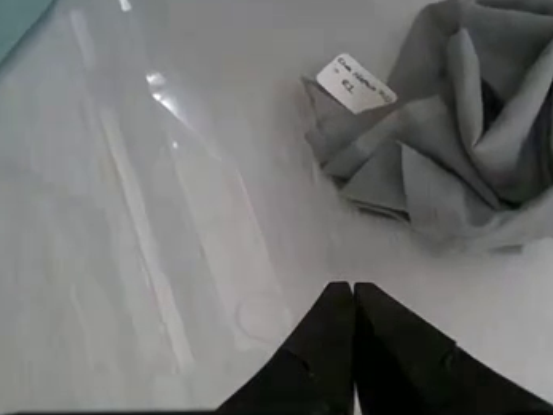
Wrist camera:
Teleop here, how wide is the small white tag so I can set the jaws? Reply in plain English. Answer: The width across the small white tag works out to 4.4 cm.
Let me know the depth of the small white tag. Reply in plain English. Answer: The z-distance from the camera to the small white tag is 35.0 cm.
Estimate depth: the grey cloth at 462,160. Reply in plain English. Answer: The range from the camera to the grey cloth at 462,160 is 29.5 cm.
